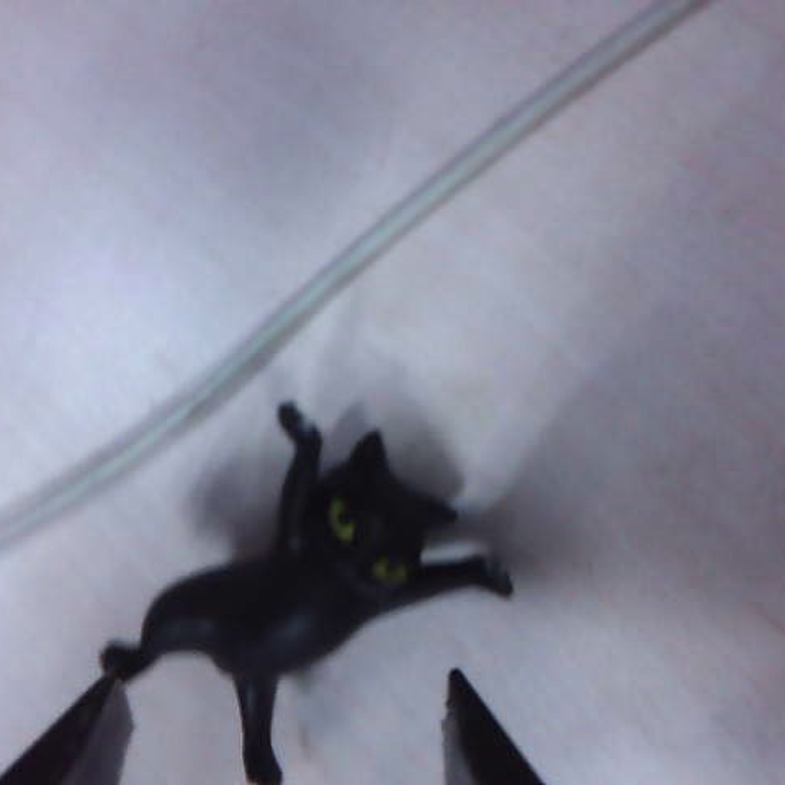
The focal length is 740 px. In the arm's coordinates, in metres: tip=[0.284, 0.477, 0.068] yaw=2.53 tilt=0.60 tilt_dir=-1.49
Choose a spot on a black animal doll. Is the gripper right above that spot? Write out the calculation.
Black animal doll: pixel (340, 565)
Where the gripper would land: (329, 643)
Error right in the image: about 0.001 m
Error up in the image: about 0.012 m
Image right, in the arm's axes = (cos(yaw), sin(yaw)) = (cos(2.53), sin(2.53)) = (-0.819, 0.574)
Image up, in the arm's axes = (-sin(yaw), cos(yaw)) = (-0.574, -0.819)
Move = error right * image right + error up * image up = 0.001 * (-0.819, 0.574) + 0.012 * (-0.574, -0.819) = (-0.008, -0.009) m
Goal = tip + move = (0.284, 0.477) + (-0.008, -0.009) = (0.276, 0.468) m
Length of the move = sqrt((-0.008)^2 + (-0.009)^2) = 0.012 m
Lined up (within 0.02 m)? 0.012 < 0.02, so yes
